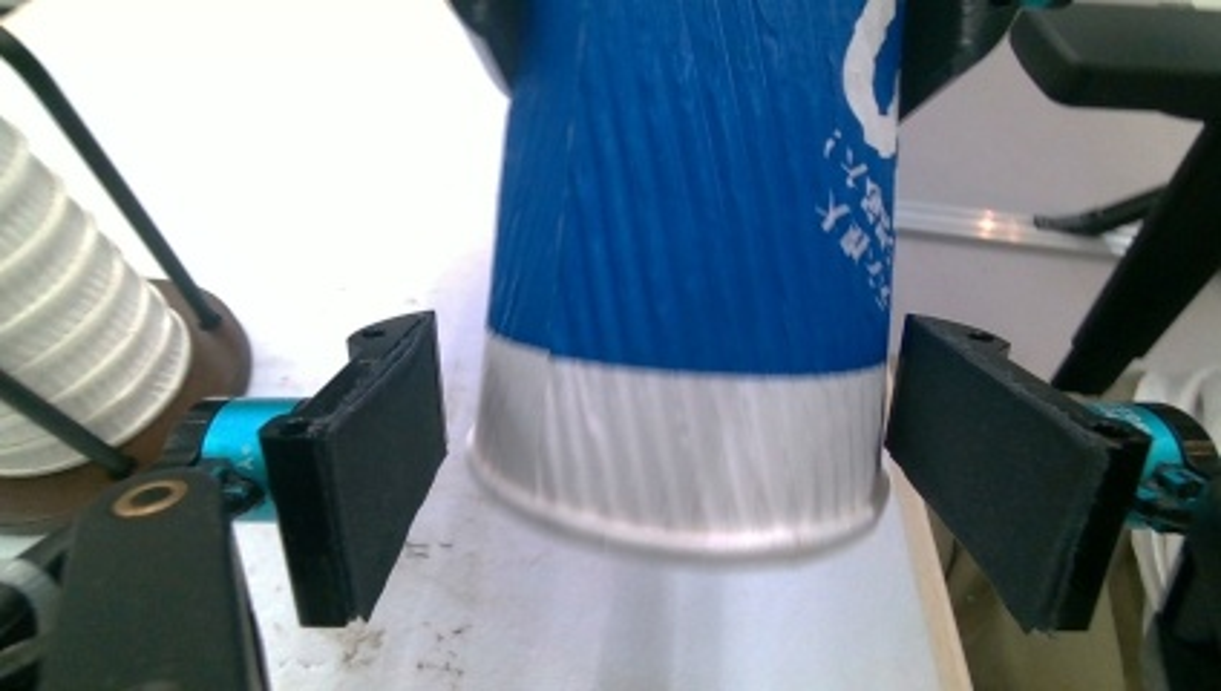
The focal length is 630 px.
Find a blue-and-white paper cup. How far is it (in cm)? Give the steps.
Pixel: (675, 436)
Edges: (496, 267), (888, 281)
Size in the image = √((888 - 496)² + (281 - 267)²) = 392 px
True size ≈ 6.0 cm
Distance = focal length · true size / size in the image = 630 · 6.0 / 392 = 9.6 cm
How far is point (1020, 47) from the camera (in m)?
0.348
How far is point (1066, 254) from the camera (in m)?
1.164
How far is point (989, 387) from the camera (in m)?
0.077
